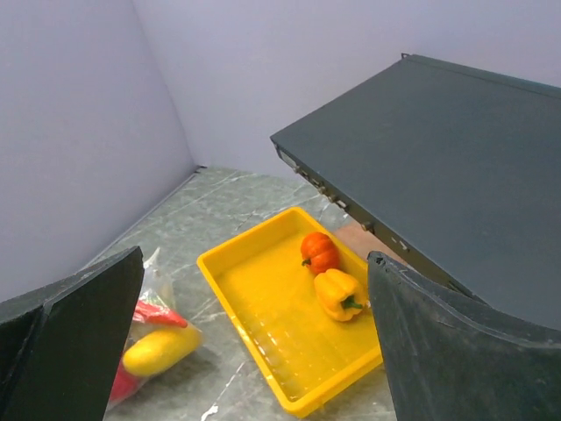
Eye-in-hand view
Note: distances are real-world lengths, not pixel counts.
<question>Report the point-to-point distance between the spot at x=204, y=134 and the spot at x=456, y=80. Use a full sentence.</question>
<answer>Between the spot at x=204, y=134 and the spot at x=456, y=80, the distance is 75.0cm.</answer>
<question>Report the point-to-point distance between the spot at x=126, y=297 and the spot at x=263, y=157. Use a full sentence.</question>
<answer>Between the spot at x=126, y=297 and the spot at x=263, y=157, the distance is 92.9cm.</answer>
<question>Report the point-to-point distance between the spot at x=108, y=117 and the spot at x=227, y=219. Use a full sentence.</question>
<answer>Between the spot at x=108, y=117 and the spot at x=227, y=219, the distance is 40.1cm.</answer>
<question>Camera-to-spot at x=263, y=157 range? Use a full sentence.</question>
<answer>From the viewpoint of this photo, the spot at x=263, y=157 is 104.4cm away.</answer>
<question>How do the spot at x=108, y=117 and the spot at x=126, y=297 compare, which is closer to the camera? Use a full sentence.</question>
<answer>For the spot at x=108, y=117 versus the spot at x=126, y=297, closer to the camera is the spot at x=126, y=297.</answer>
